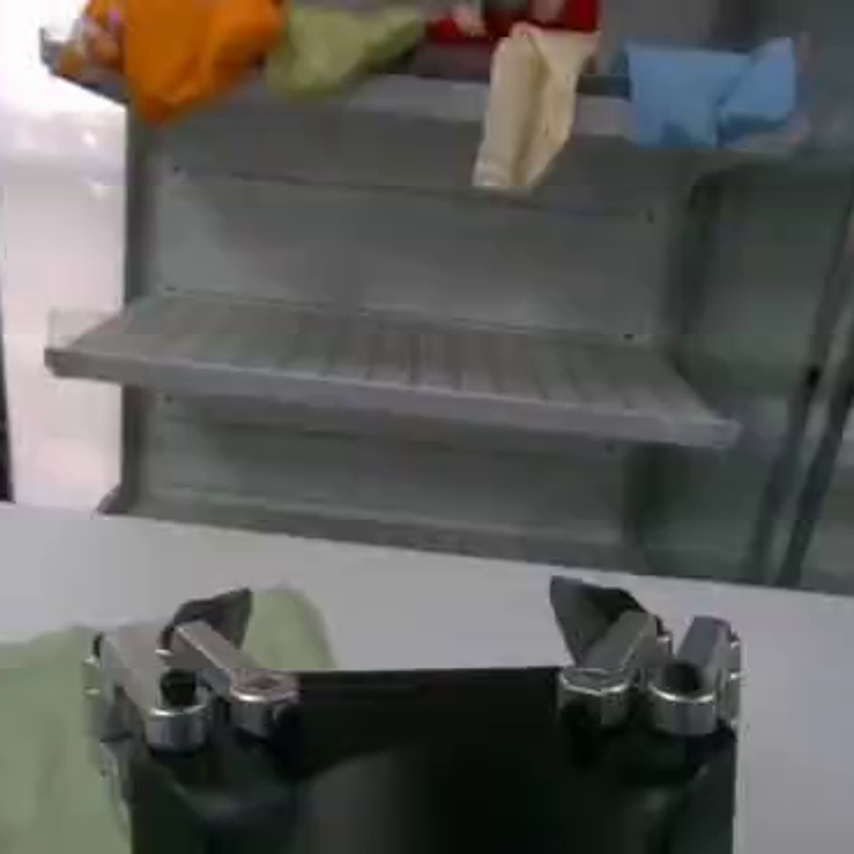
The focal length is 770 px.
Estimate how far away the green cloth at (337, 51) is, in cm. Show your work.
True size ≈ 14.4 cm
Edge pixels: (275, 50), (402, 53)
Apparent size = √((402 − 275)² + (53 − 50)²) = 127 px
Depth = focal length × true size ÷ apparent size = 770 × 14.4 ÷ 127 = 87.3 cm
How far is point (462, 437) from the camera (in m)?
1.36
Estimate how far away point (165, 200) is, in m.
1.27
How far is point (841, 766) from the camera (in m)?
0.32
